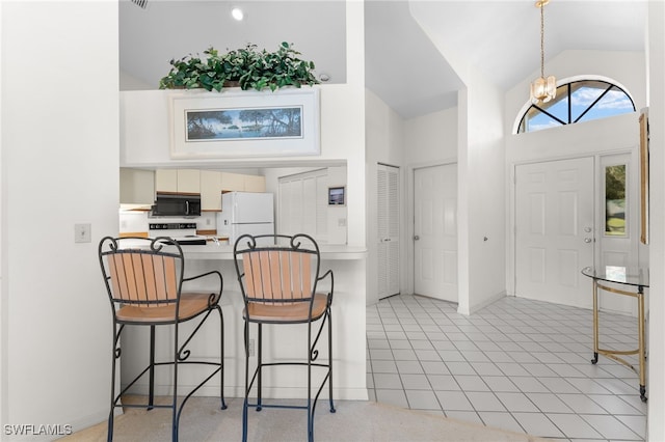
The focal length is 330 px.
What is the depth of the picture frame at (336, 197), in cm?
439.8
